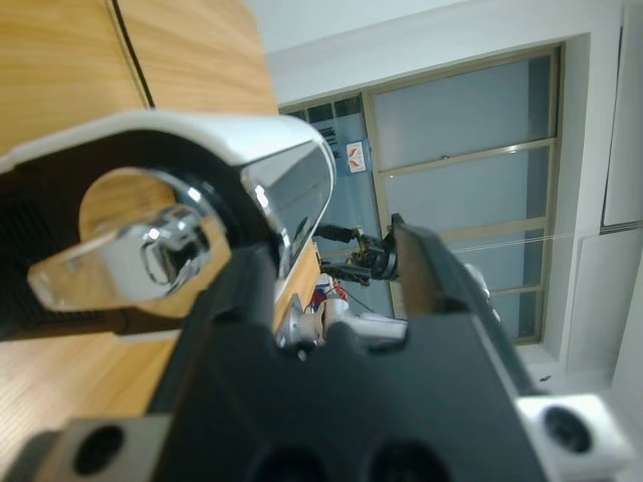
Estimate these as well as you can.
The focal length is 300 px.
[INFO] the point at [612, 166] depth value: 1.7 metres
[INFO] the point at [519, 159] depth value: 2.0 metres
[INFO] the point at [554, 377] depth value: 2.4 metres
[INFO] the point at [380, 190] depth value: 2.2 metres
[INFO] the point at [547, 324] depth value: 2.4 metres
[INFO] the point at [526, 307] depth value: 2.4 metres
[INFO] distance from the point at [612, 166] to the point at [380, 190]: 1.3 metres
